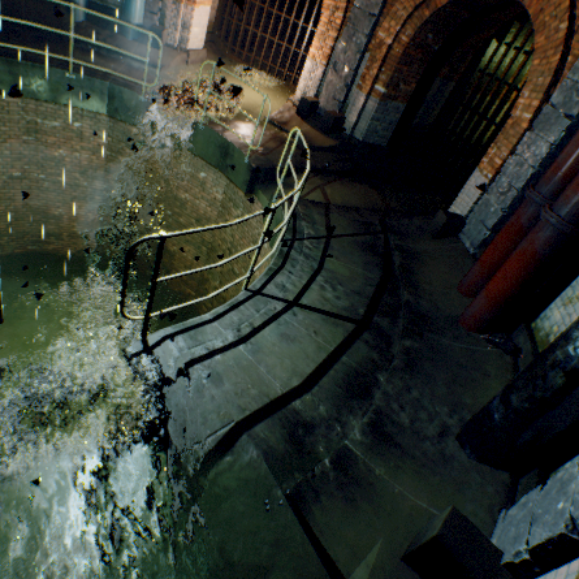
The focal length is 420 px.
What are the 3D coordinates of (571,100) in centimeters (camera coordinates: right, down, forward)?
(399, -267, 587)

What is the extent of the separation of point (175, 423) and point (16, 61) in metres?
8.30

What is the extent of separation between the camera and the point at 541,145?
6.23 m

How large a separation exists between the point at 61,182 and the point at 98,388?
7.95 m

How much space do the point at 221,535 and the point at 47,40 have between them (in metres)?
10.9

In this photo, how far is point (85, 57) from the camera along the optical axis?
9.31 metres

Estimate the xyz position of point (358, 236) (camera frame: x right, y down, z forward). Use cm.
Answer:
(121, -94, 732)

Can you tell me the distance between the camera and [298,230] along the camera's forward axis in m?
6.74

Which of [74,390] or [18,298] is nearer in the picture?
[18,298]

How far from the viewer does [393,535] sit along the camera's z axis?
327 cm

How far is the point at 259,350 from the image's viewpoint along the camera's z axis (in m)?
4.50

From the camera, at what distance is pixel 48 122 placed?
9.22 meters

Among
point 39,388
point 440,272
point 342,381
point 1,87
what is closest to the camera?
point 342,381

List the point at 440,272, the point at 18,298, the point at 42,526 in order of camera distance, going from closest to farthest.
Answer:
1. the point at 42,526
2. the point at 440,272
3. the point at 18,298

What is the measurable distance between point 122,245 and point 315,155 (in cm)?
589

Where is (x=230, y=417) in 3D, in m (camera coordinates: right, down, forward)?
(-0.53, 1.15, 3.79)

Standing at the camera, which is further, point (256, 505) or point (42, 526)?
point (256, 505)

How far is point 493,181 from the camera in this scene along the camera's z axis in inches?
288

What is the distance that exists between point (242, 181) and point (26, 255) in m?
6.86

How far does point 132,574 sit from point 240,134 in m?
8.13

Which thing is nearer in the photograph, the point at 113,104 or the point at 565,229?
the point at 565,229

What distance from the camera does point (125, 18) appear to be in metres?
10.4

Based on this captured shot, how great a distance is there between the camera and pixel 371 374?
4827mm
